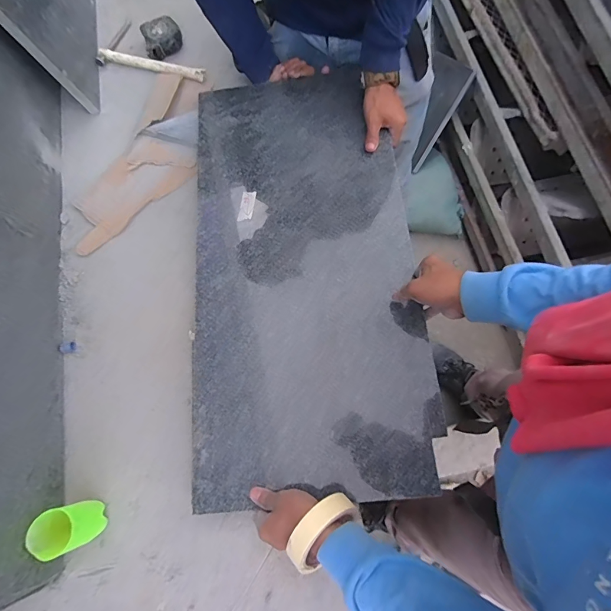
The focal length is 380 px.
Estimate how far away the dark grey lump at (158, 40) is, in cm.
84.9
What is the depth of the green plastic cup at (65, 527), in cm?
52.4
